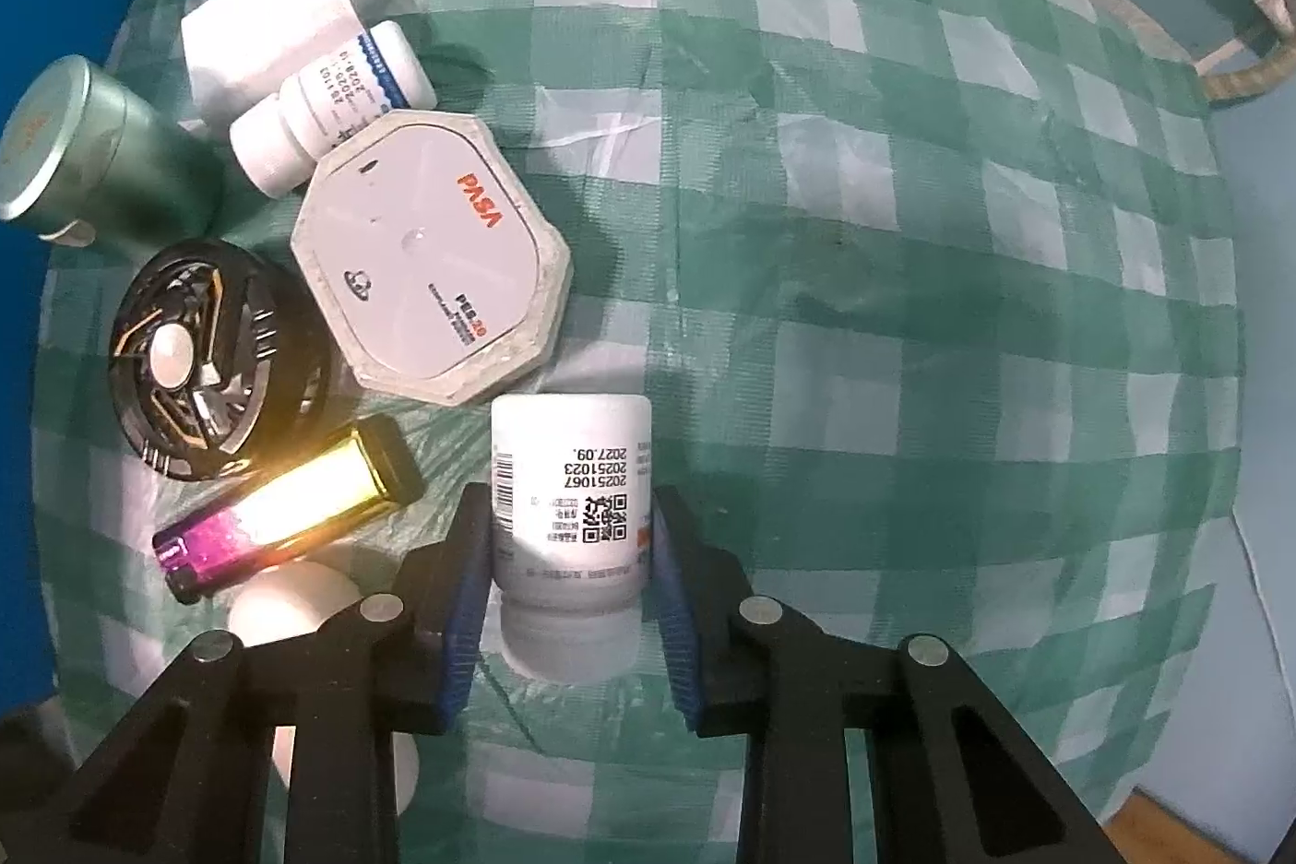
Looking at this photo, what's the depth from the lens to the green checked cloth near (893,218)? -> About 13.0 cm.
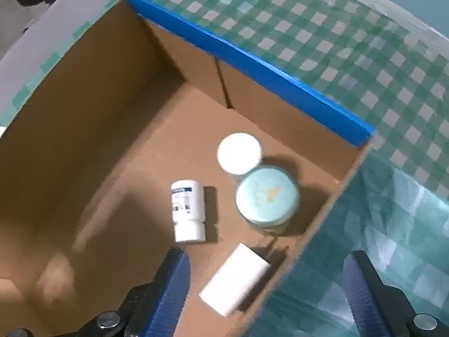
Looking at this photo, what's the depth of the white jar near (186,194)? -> About 25.8 cm.
